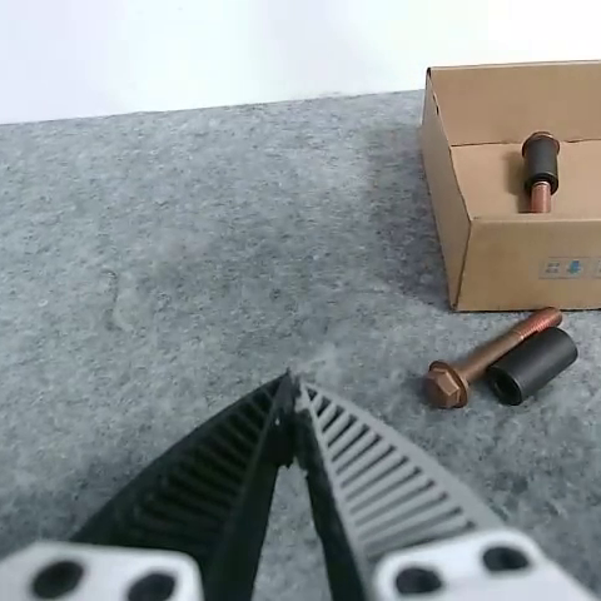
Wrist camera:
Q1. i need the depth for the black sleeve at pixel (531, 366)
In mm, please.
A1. 217

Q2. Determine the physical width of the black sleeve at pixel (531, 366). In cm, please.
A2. 1.7

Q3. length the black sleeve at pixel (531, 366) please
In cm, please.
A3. 3.7

